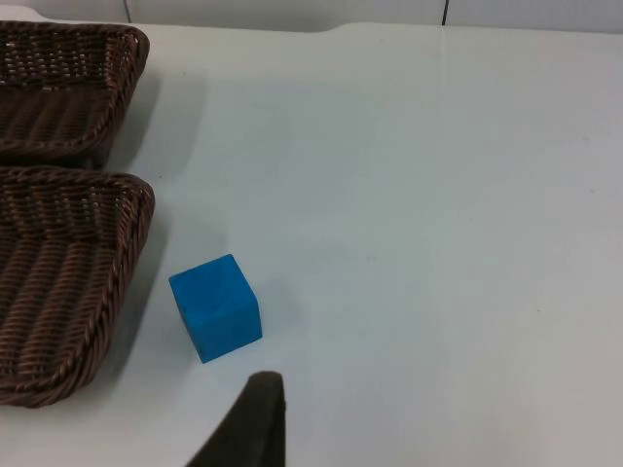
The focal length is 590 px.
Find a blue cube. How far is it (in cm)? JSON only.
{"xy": [217, 302], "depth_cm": 40.9}
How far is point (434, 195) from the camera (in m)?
0.543
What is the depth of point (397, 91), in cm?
64.3
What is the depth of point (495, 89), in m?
0.644
